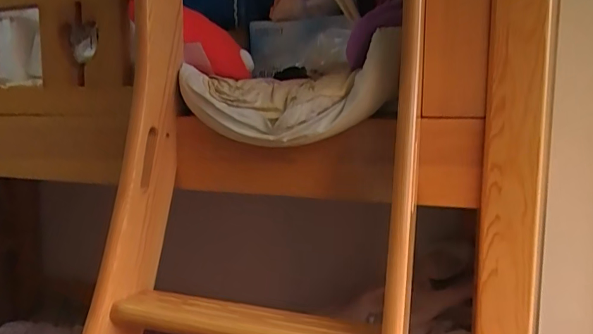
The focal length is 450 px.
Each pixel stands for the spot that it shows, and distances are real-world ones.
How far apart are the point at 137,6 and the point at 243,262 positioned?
21.70 inches

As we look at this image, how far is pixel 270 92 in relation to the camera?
64.8 centimetres

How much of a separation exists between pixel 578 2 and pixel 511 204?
380 millimetres

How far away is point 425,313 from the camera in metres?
1.171

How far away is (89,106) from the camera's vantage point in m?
0.788

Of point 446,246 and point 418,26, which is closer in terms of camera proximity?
point 418,26

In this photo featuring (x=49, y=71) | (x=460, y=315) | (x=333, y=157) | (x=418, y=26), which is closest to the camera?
(x=418, y=26)

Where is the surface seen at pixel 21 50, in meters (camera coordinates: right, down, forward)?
(-0.502, -0.213, 0.821)

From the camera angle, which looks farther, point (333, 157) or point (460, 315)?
point (460, 315)

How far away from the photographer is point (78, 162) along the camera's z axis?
83.3 cm

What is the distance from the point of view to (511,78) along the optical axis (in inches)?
21.51

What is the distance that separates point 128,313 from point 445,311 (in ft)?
2.775

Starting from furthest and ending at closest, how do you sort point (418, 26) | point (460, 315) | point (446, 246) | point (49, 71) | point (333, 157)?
point (446, 246), point (460, 315), point (49, 71), point (333, 157), point (418, 26)

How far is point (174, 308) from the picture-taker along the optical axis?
0.589m

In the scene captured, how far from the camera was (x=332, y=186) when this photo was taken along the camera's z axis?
62.9 centimetres

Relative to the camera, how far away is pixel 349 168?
59.8 centimetres

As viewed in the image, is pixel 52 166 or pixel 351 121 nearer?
pixel 351 121

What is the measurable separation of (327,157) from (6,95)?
657 mm

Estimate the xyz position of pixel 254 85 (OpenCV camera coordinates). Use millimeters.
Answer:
(-60, -118, 646)

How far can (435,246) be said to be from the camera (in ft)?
4.445

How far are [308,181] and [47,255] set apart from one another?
180.5 cm

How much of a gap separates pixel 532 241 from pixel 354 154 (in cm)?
24.8

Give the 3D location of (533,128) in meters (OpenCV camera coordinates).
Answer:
(0.288, -0.047, 0.546)
